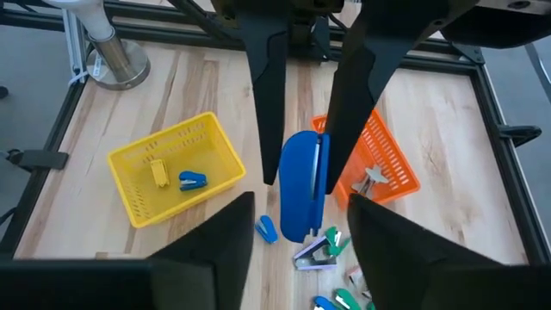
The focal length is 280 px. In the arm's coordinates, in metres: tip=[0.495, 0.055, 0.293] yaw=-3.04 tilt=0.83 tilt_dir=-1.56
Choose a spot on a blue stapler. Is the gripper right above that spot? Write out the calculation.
Blue stapler: at (300, 194)
Spot straight below the gripper: (302, 203)
Gap right in the picture: about -0.003 m
Gap up in the picture: about -0.001 m
Picture right, in the arm's axes = (cos(yaw), sin(yaw)) = (cos(-3.04), sin(-3.04)) = (-0.995, -0.101)
Picture up, in the arm's axes = (-sin(yaw), cos(yaw)) = (0.101, -0.995)
Move = gap right * picture right + gap up * picture up = -0.003 * (-0.995, -0.101) + (-0.001) * (0.101, -0.995) = (0.003, 0.001) m
New position = tip + move = (0.495, 0.055) + (0.003, 0.001) = (0.498, 0.056) m
Length of the move = sqrt(0.003^2 + 0.001^2) = 0.003 m
Lined up (within 0.02 m)? 0.003 < 0.02, so yes
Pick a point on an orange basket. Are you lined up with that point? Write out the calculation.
Orange basket: at (383, 159)
Spot straight below the gripper: (302, 203)
Gap right in the picture: about 0.189 m
Gap up in the picture: about 0.163 m
Picture right, in the arm's axes = (cos(yaw), sin(yaw)) = (cos(-3.04), sin(-3.04)) = (-0.995, -0.101)
Picture up, in the arm's axes = (-sin(yaw), cos(yaw)) = (0.101, -0.995)
Move = gap right * picture right + gap up * picture up = 0.189 * (-0.995, -0.101) + 0.163 * (0.101, -0.995) = (-0.172, -0.181) m
New position = tip + move = (0.495, 0.055) + (-0.172, -0.181) = (0.323, -0.126) m
Length of the move = sqrt((-0.172)^2 + (-0.181)^2) = 0.250 m
Lined up (within 0.02 m)? 0.250 >= 0.02, so no
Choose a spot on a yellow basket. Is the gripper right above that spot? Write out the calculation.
Yellow basket: at (173, 164)
Spot straight below the gripper: (302, 203)
Gap right in the picture: about -0.138 m
Gap up in the picture: about 0.149 m
Picture right, in the arm's axes = (cos(yaw), sin(yaw)) = (cos(-3.04), sin(-3.04)) = (-0.995, -0.101)
Picture up, in the arm's axes = (-sin(yaw), cos(yaw)) = (0.101, -0.995)
Move = gap right * picture right + gap up * picture up = -0.138 * (-0.995, -0.101) + 0.149 * (0.101, -0.995) = (0.152, -0.134) m
New position = tip + move = (0.495, 0.055) + (0.152, -0.134) = (0.647, -0.079) m
Length of the move = sqrt(0.152^2 + (-0.134)^2) = 0.203 m
Lined up (within 0.02 m)? 0.203 >= 0.02, so no
